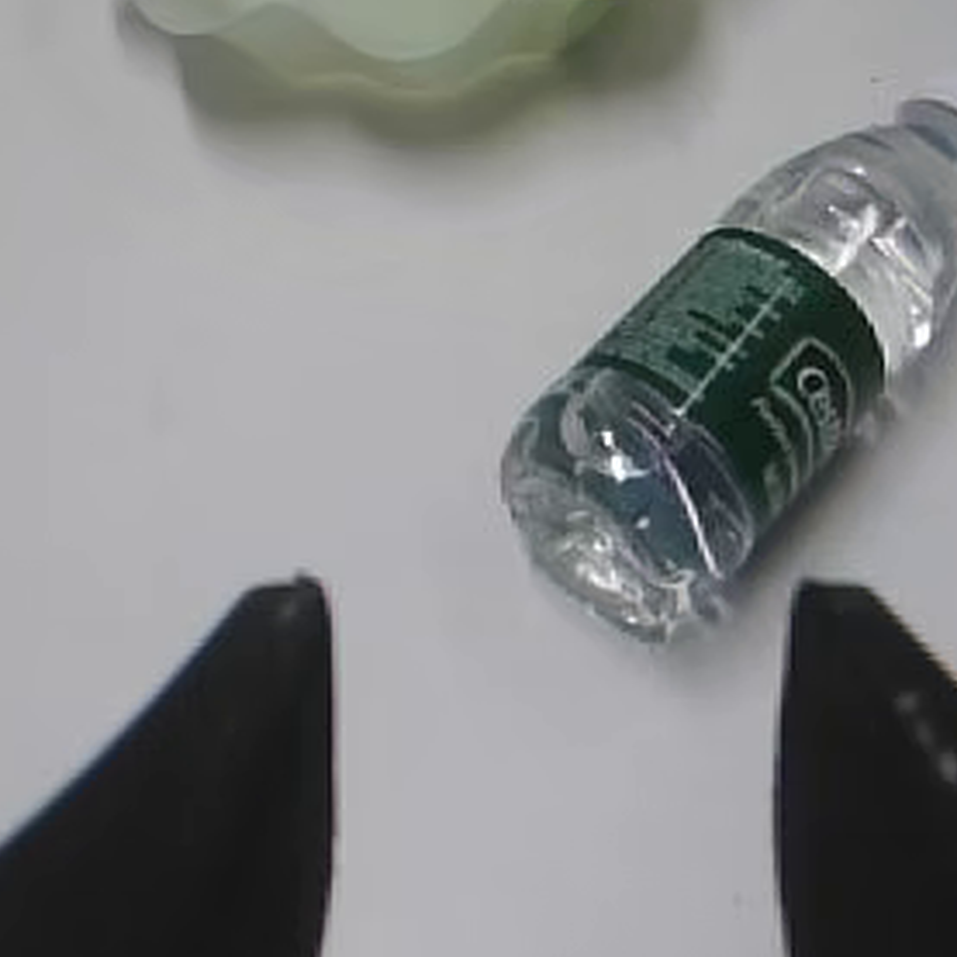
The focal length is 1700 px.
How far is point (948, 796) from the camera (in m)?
0.088
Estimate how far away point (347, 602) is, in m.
0.408
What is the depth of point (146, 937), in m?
0.075
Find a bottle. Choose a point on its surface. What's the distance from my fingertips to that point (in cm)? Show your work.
Where the fingertips would meet: pixel (551, 749), depth ≈ 12.0 cm
Bottle: pixel (661, 457), depth ≈ 36.7 cm
Ahead = object depth − fingertip depth = 36.7 − 12.0 = 24.7 cm
Right of the fingertips ≈ 3.0 cm
Down from the fingertips ≈ 1.0 cm
Distance = √(ahead² + right² + down²) = √(24.7² + 3.0² + 1.0²) = 24.9 cm
